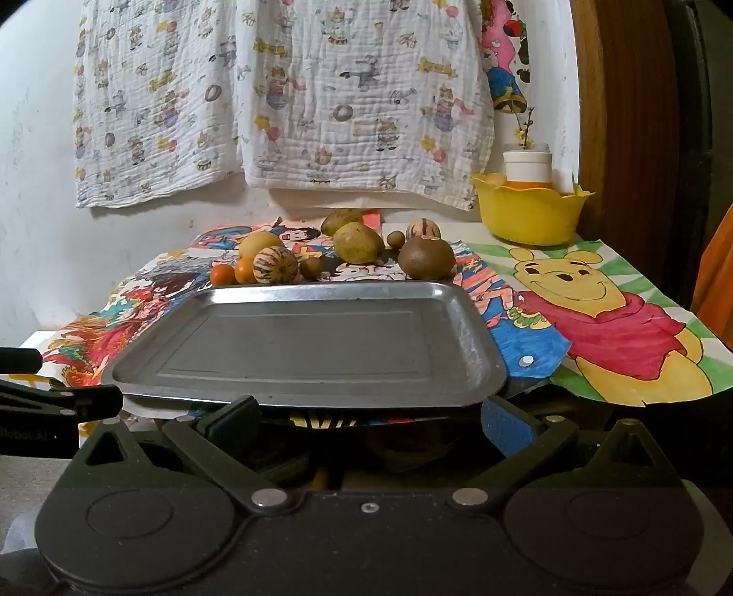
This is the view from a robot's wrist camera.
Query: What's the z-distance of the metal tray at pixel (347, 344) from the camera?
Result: Its depth is about 28.1 centimeters.
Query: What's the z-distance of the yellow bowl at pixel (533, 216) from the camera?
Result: Its depth is about 45.3 centimeters.
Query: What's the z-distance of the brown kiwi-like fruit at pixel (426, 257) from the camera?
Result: Its depth is about 37.8 centimeters.
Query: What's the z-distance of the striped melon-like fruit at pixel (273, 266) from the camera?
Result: Its depth is about 37.0 centimeters.
